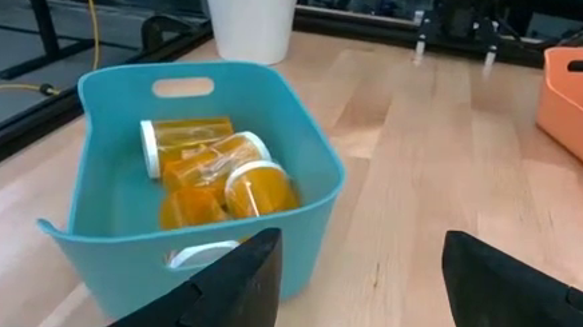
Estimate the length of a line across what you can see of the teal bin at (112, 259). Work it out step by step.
Real size ~ 15.4 cm
Opposite edges: (71, 198), (342, 166)
Apparent size = sqrt((342 - 71)**2 + (198 - 166)**2) = 273 px
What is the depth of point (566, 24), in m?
1.03
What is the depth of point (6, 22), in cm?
304.1
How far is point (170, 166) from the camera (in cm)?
31.3
